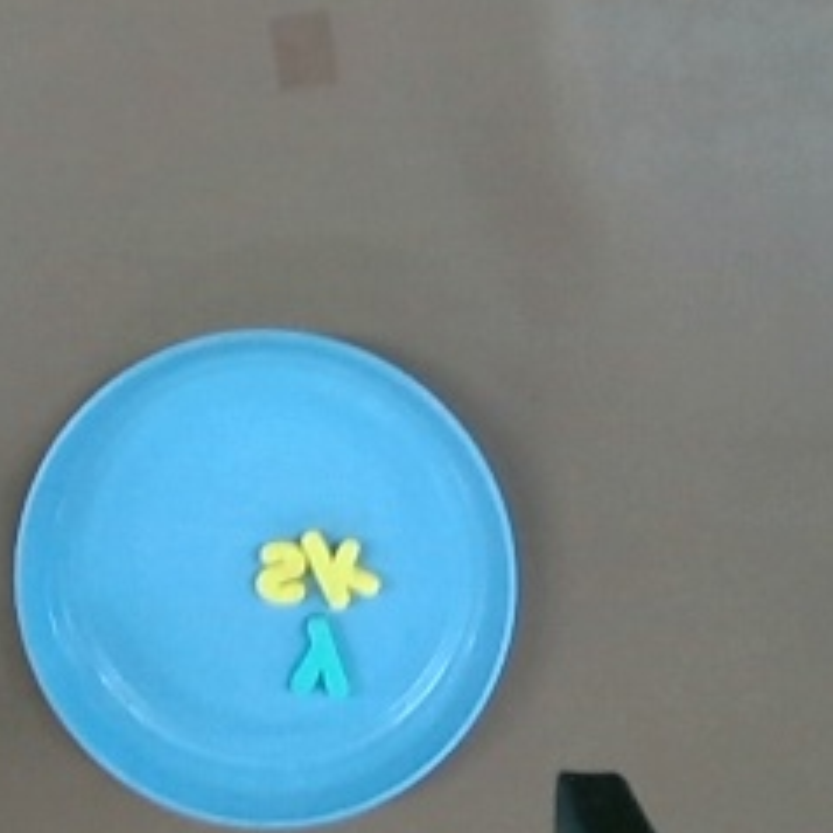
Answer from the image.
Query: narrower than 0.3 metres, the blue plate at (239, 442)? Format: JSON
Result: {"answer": true}
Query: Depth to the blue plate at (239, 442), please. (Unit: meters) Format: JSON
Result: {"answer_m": 0.551}
